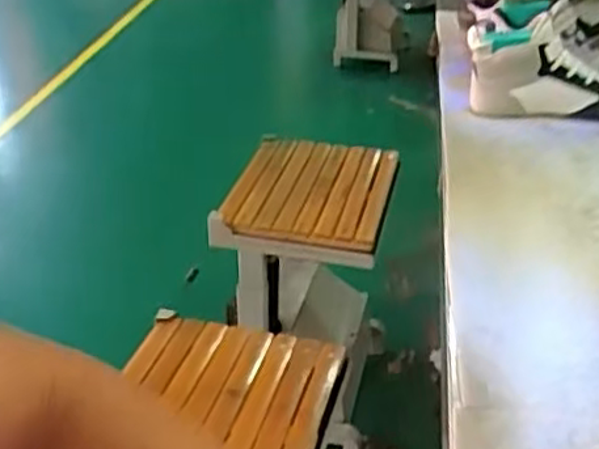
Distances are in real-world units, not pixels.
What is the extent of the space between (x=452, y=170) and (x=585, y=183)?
0.547 ft

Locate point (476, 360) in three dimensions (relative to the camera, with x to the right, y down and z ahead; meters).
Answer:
(0.156, 0.120, 0.716)

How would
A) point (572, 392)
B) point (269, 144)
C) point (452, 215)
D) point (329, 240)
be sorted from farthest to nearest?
point (269, 144)
point (329, 240)
point (452, 215)
point (572, 392)

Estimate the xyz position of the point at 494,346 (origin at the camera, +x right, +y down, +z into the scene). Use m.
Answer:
(0.179, 0.111, 0.744)

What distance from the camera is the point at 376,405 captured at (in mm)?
1923

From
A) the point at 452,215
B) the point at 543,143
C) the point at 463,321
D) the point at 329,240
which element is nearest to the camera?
the point at 463,321

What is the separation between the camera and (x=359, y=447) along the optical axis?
161.2 cm

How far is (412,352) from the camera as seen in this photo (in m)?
1.914

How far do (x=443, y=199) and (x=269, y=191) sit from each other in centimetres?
61.3

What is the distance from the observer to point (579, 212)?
0.961 m

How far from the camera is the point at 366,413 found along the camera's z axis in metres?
1.931

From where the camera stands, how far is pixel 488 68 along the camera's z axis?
118.0 cm

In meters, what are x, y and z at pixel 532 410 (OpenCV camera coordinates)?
(0.192, 0.153, 0.666)

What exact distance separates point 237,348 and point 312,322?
1.849 ft

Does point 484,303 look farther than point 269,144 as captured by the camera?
No

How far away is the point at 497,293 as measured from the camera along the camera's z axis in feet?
2.737

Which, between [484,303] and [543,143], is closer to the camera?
[484,303]

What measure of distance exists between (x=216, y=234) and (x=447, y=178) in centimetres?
48.3

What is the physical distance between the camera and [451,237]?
3.076 ft

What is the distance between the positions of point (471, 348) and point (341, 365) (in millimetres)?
401

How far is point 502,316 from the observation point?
0.792 meters

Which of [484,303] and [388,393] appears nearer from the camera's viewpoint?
[484,303]

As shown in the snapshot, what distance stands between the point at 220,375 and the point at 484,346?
47.9 centimetres
